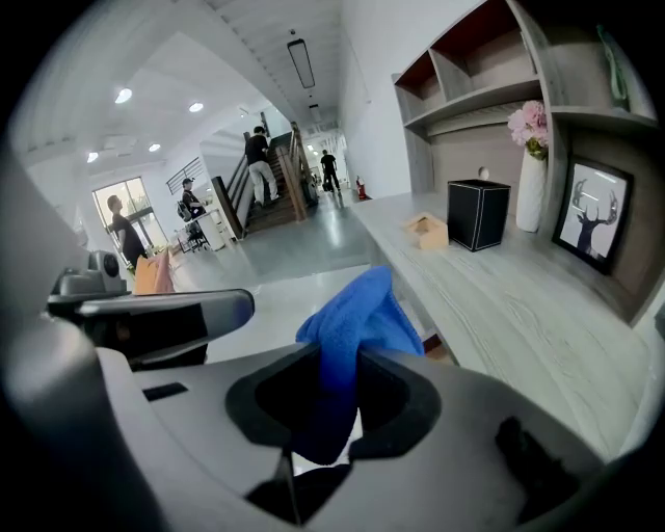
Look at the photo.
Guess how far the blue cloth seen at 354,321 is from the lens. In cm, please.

10.4

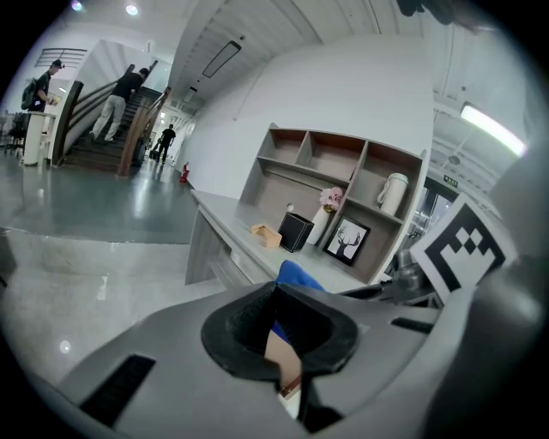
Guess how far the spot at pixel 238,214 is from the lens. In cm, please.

59.9

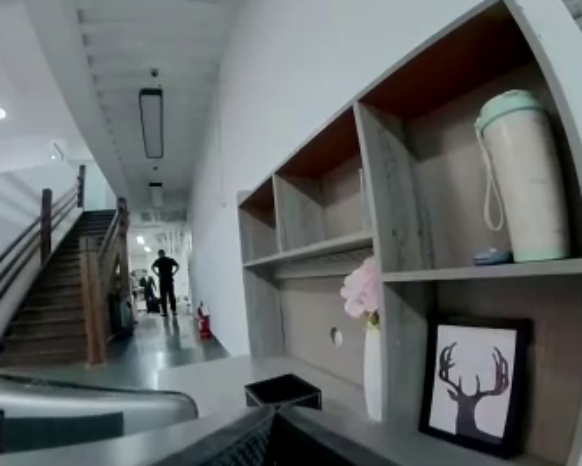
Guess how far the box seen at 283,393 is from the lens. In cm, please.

38.3

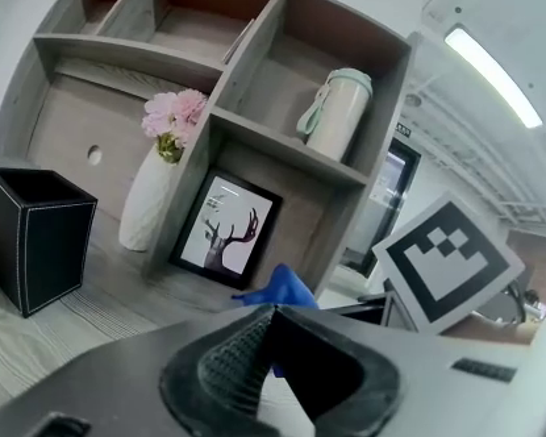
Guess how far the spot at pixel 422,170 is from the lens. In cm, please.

294.0

